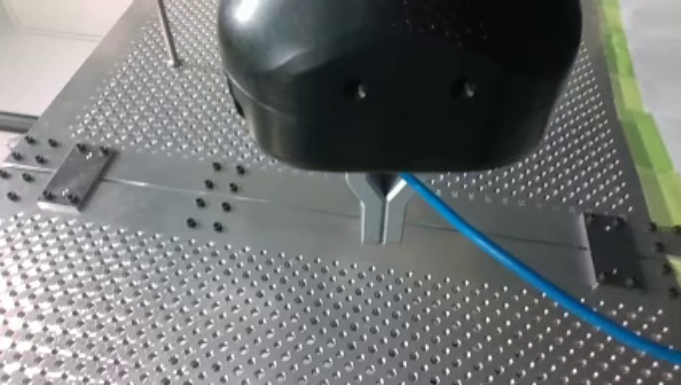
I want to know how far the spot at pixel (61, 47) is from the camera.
Around 1.863 metres.

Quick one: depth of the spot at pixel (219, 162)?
Around 0.611 metres.

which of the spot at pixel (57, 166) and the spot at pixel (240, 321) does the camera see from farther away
The spot at pixel (57, 166).

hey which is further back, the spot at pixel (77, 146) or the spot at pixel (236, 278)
The spot at pixel (77, 146).

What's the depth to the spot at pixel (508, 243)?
Around 0.554 metres.

